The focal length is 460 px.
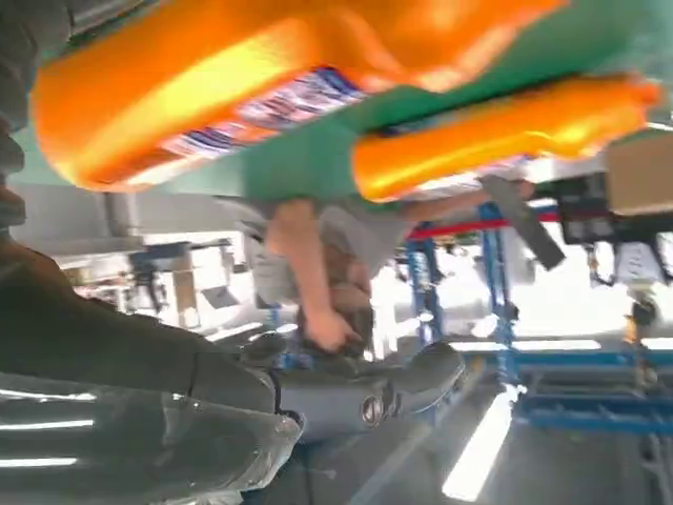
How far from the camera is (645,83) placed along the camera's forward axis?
0.362 metres

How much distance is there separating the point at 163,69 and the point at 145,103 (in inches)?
0.78

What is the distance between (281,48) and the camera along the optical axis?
6.32 inches

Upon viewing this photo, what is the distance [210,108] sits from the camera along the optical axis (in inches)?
7.49

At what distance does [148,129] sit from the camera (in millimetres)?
207

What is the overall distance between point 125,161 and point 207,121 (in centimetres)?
6.4

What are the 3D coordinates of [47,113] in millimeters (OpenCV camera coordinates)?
(-142, -69, 222)

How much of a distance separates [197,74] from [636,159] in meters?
0.793

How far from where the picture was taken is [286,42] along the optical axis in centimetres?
15.8

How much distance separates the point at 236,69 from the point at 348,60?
0.142ft

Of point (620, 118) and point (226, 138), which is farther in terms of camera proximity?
point (620, 118)

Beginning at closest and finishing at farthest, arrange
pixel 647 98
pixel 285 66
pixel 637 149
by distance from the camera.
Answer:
pixel 285 66
pixel 647 98
pixel 637 149

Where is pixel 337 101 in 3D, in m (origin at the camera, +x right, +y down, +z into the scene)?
(0.000, -0.066, 0.198)

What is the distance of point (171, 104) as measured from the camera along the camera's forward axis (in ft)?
0.629

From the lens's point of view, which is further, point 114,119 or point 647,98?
point 647,98

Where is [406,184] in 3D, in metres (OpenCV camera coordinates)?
(0.071, -0.069, 0.465)

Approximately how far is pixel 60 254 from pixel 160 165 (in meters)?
1.093

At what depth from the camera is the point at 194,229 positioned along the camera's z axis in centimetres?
150.4

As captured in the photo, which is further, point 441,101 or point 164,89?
point 441,101

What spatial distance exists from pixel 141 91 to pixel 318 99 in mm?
75

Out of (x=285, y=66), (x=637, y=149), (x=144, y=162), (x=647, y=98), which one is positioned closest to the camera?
(x=285, y=66)

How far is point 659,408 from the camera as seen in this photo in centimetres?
235.8

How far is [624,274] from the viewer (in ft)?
9.984
